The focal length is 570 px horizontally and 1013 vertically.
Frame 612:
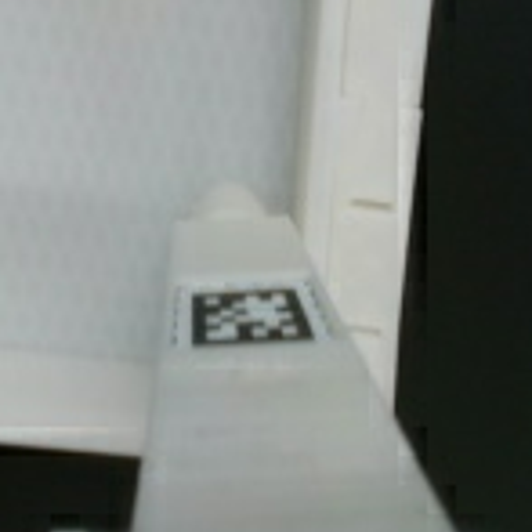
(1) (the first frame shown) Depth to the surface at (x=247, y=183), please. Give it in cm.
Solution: 17.6 centimeters.
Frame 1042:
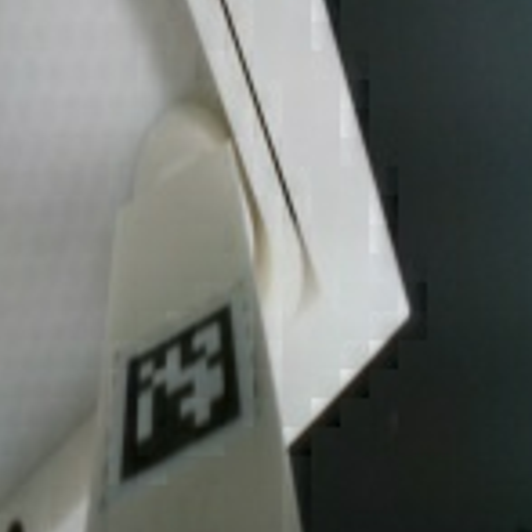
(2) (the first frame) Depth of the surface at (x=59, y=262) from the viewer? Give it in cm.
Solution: 17.5 centimeters.
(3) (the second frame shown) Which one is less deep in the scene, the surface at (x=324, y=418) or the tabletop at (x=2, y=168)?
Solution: The tabletop at (x=2, y=168).
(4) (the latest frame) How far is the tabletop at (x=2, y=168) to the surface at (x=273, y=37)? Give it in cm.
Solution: 8.1 centimeters.
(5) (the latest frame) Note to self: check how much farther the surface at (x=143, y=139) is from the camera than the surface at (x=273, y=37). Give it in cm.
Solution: 2.5 centimeters.
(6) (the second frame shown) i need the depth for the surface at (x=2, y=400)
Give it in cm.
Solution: 17.7 centimeters.
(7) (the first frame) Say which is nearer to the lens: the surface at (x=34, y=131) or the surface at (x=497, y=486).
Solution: The surface at (x=34, y=131).
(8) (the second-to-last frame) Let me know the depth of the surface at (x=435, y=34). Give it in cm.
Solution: 17.7 centimeters.
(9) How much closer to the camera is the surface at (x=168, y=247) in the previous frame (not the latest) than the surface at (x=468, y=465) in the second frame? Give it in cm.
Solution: 4.6 centimeters.
